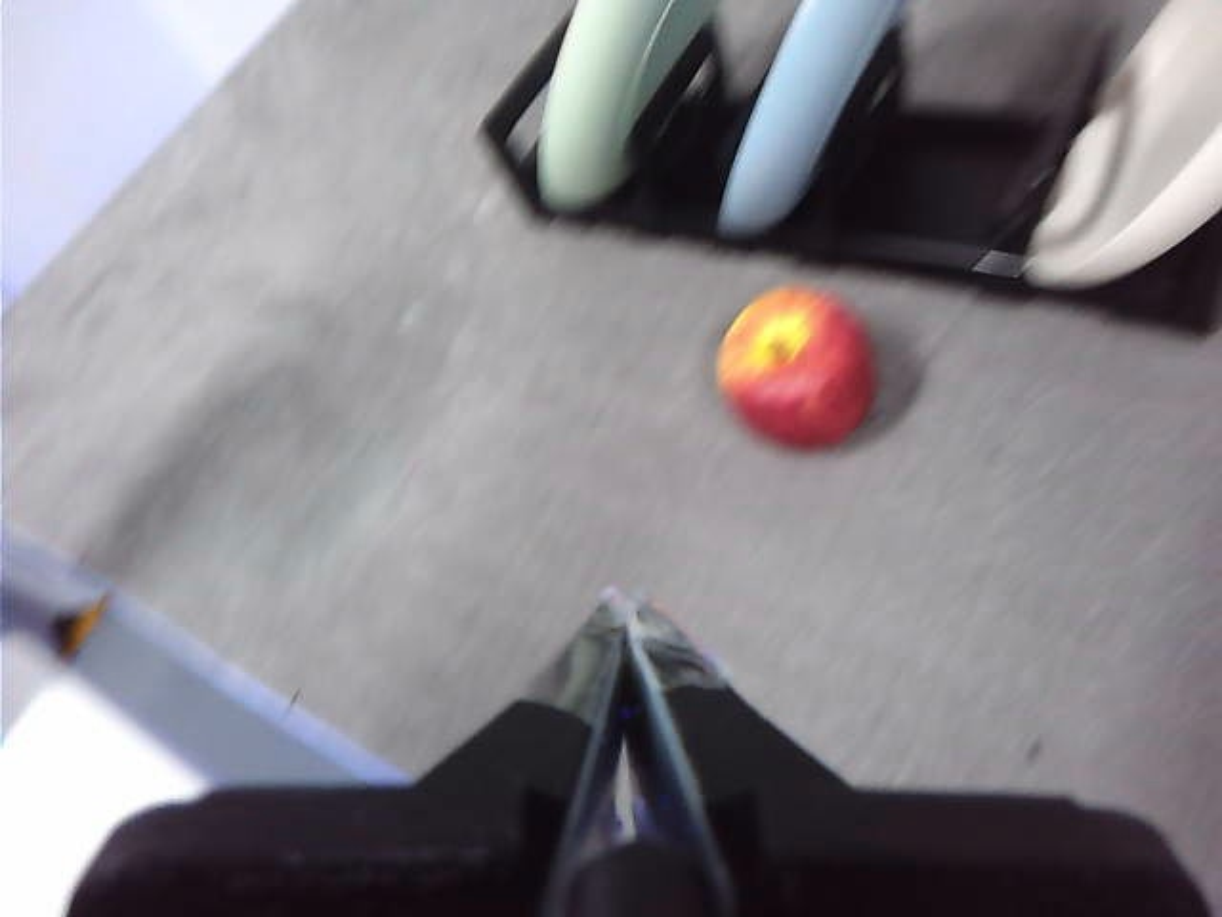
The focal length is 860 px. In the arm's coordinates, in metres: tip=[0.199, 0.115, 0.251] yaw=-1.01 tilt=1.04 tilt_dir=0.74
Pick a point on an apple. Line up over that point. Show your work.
Apple: at (795, 363)
Spot straight below the gripper: (813, 901)
Error right in the picture ≈ 0.026 m (measured in the arm's xy plane; from this camera angle, the point appears left of the landing spot)
Error up in the picture ≈ 0.197 m
Picture right, in the arm's axes = (cos(yaw), sin(yaw)) = (cos(-1.01), sin(-1.01)) = (0.532, -0.847)
Picture up, in the arm's axes = (-sin(yaw), cos(yaw)) = (0.847, 0.532)
Move = error right × picture right + error up × picture up = 0.026 × (0.532, -0.847) + 0.197 × (0.847, 0.532) = (0.181, 0.083) m
Target = tip + move = (0.199, 0.115) + (0.181, 0.083) = (0.380, 0.198) m
Length of the move = √(0.181² + 0.083²) = 0.199 m
Already lined up (within 0.02 m)? 0.199 ≥ 0.02, so no
